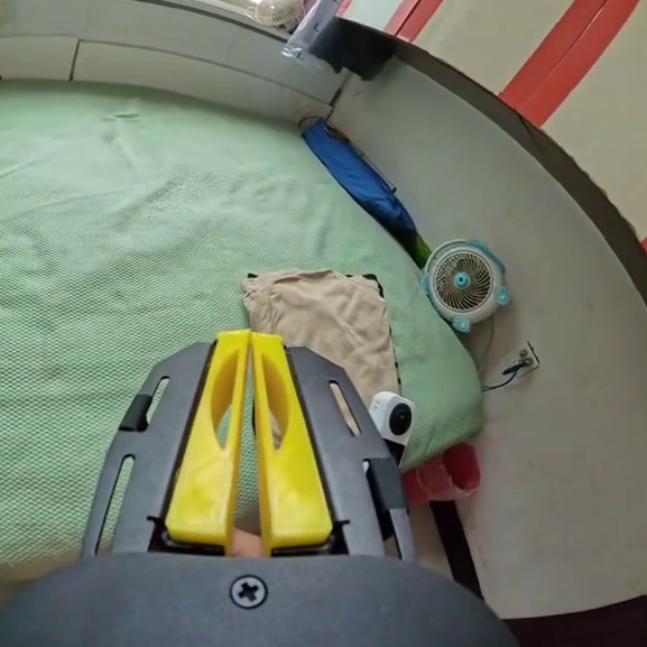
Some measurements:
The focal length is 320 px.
Depth estimate for pixel column 303, row 227, please. (in mm) Tell me briefly.
=> Estimated at 918 millimetres.
Tell me the distance between the camera and pixel column 44, row 222. (in mm) Tell me briefly.
=> About 445 millimetres.
Which of pixel column 462, row 270 and pixel column 379, row 174 is at the greater distance from the camera? Answer in a sentence.
=> Pixel column 379, row 174 is further.
